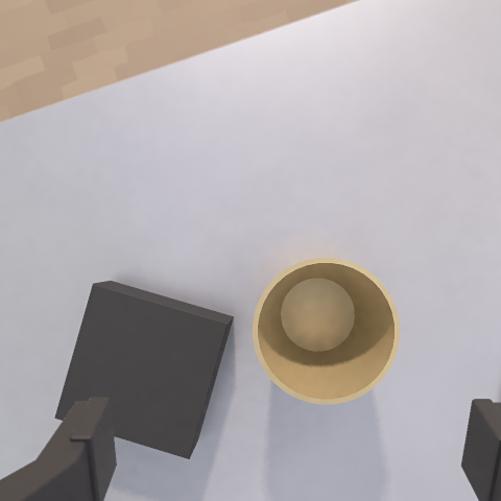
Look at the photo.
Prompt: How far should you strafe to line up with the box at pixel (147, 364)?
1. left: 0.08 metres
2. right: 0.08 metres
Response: 1

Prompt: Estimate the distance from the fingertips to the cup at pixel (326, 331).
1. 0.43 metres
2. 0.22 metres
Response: 2

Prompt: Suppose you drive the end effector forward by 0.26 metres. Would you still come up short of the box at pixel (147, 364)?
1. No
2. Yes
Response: 1

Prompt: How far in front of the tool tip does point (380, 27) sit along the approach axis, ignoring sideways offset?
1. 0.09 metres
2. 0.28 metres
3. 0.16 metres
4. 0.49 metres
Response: 2

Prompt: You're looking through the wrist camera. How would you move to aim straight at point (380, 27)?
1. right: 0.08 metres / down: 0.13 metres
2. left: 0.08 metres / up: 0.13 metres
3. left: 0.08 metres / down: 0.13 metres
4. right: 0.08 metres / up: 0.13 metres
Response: 4

